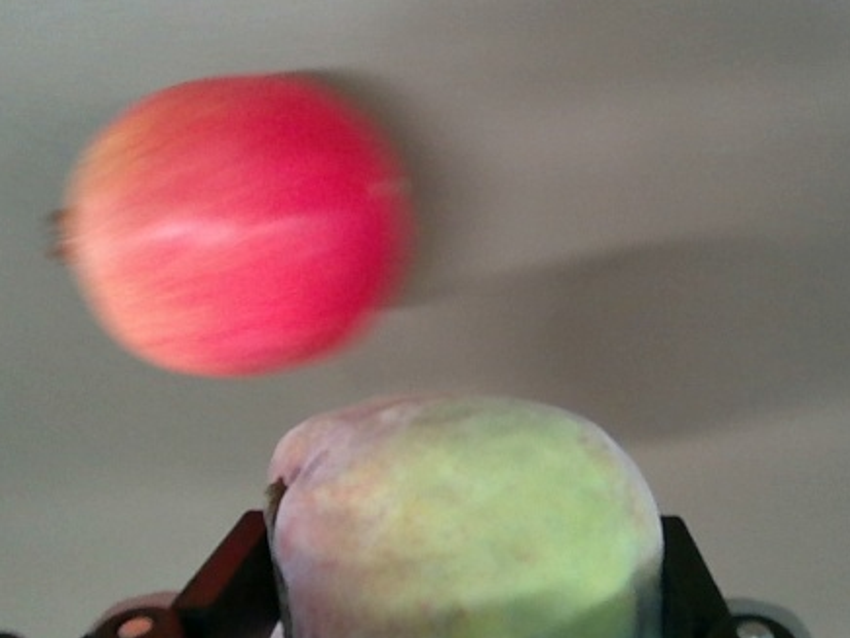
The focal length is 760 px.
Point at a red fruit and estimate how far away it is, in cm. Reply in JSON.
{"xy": [234, 225], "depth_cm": 16.3}
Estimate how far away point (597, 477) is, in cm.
13.1
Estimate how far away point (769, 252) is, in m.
0.24
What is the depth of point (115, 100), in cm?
21.6
